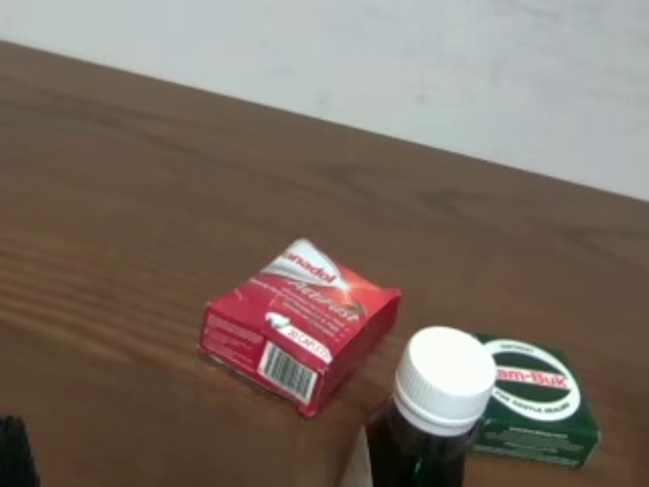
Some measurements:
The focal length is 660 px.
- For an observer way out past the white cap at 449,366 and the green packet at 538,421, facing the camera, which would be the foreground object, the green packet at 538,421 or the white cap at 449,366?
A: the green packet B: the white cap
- A
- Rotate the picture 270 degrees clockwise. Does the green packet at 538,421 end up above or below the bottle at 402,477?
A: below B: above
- B
